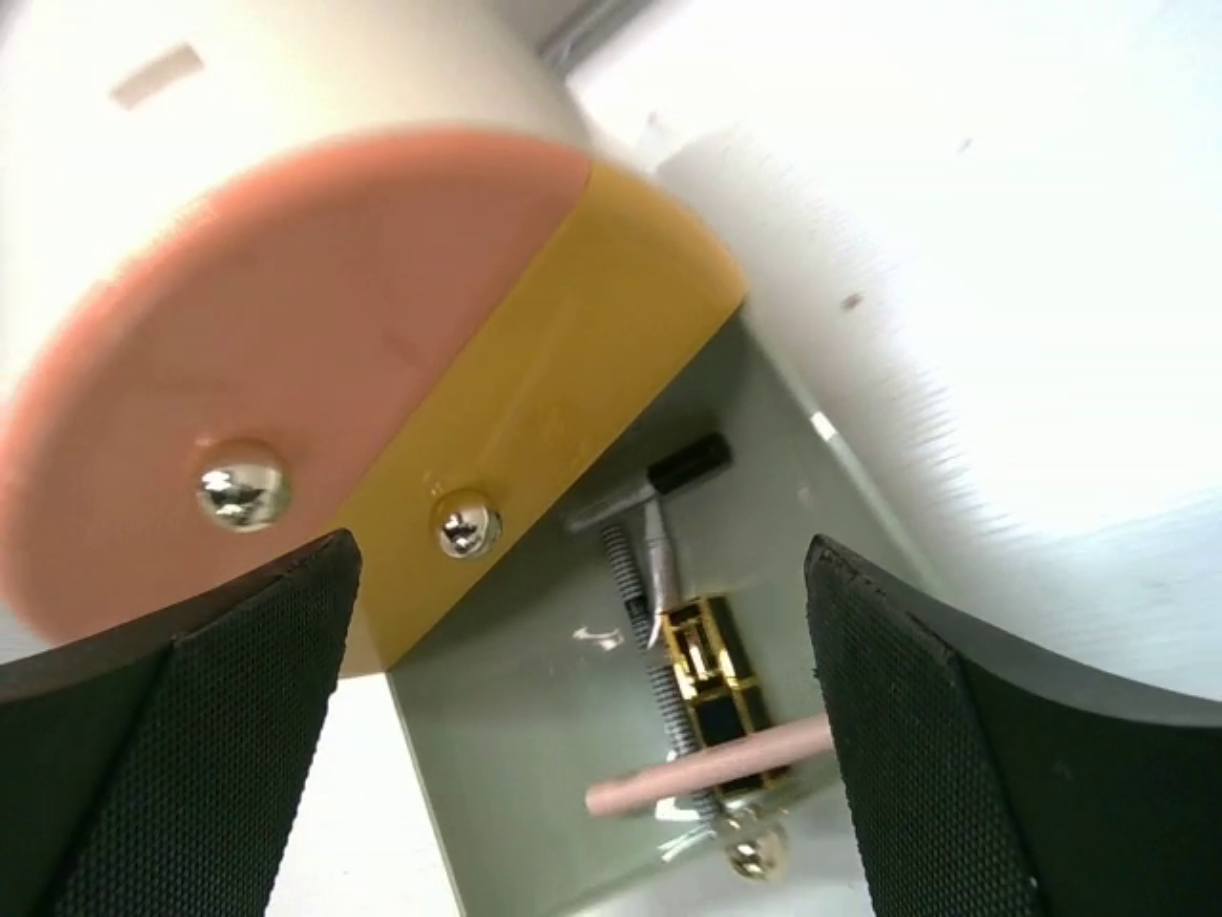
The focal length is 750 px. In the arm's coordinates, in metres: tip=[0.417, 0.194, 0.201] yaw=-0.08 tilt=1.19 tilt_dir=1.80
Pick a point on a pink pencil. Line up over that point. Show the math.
Pink pencil: at (778, 746)
Going straight down, the gripper lands at: (881, 588)
Error right in the picture ≈ -0.024 m
Error up in the picture ≈ -0.055 m
Picture right, in the arm's axes = (cos(yaw), sin(yaw)) = (cos(-0.08), sin(-0.08)) = (0.997, -0.080)
Picture up, in the arm's axes = (-sin(yaw), cos(yaw)) = (0.080, 0.997)
Move = error right × picture right + error up × picture up = -0.024 × (0.997, -0.080) + (-0.055) × (0.080, 0.997) = (-0.028, -0.053) m
Target = tip + move = (0.417, 0.194) + (-0.028, -0.053) = (0.389, 0.141) m
Distance to move = √((-0.028)² + (-0.053)²) = 0.060 m
Already lined up (within 0.02 m)? 0.060 ≥ 0.02, so no
